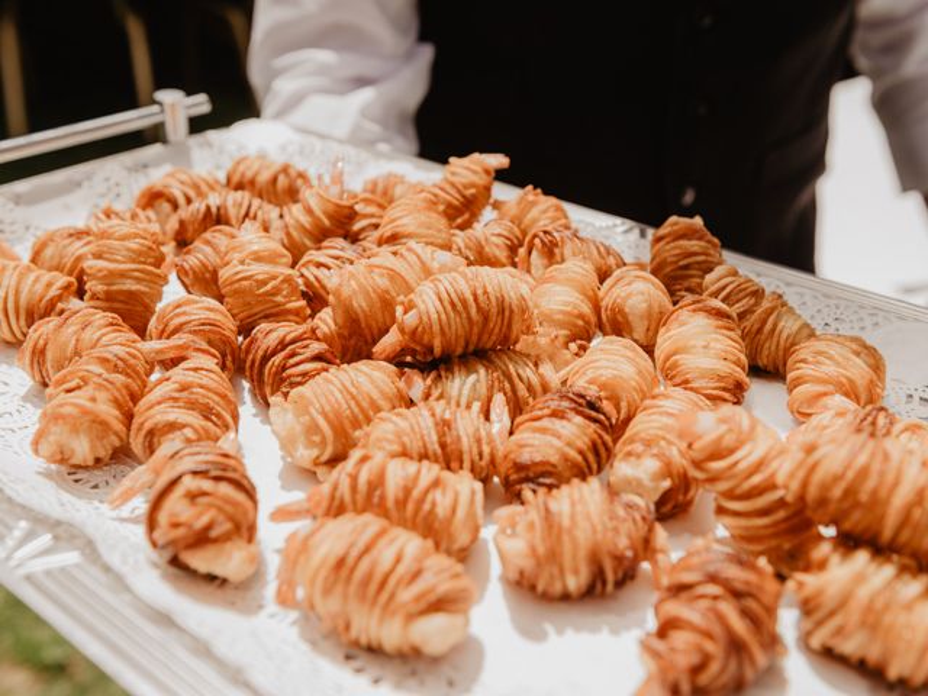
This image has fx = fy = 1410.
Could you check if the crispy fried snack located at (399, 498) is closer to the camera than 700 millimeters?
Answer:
yes
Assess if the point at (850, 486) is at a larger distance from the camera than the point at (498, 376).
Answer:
no
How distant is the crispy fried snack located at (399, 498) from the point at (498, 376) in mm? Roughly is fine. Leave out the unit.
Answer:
98
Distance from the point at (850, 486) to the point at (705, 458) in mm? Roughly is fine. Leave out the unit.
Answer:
49
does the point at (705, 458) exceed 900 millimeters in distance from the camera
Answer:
no
